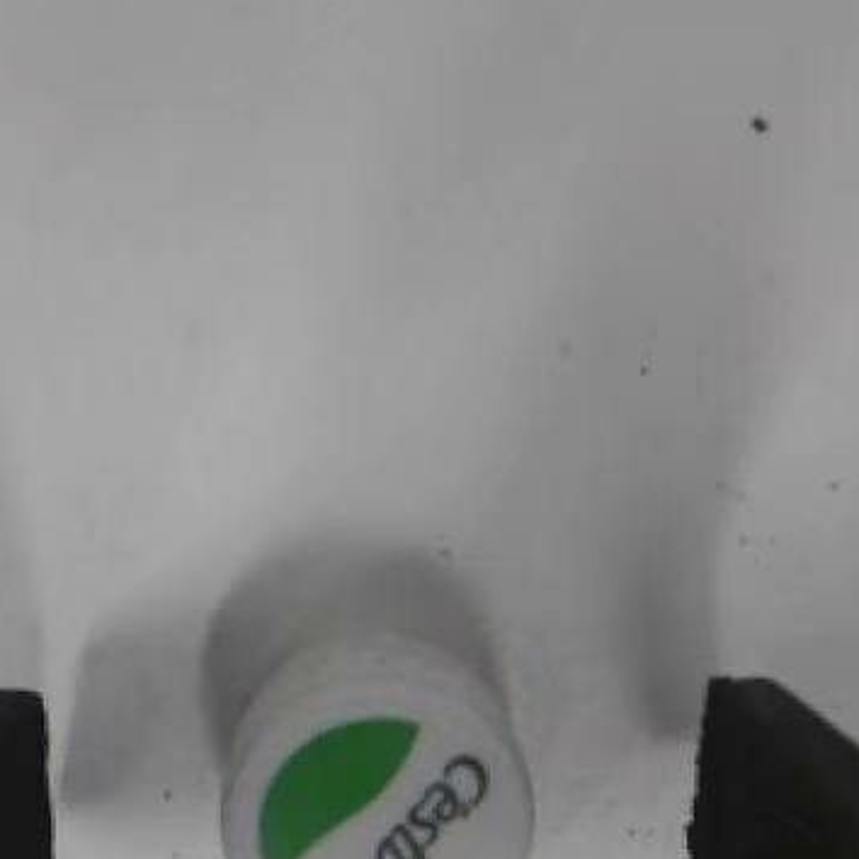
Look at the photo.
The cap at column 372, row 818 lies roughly 1 centimetre from the fingertips.
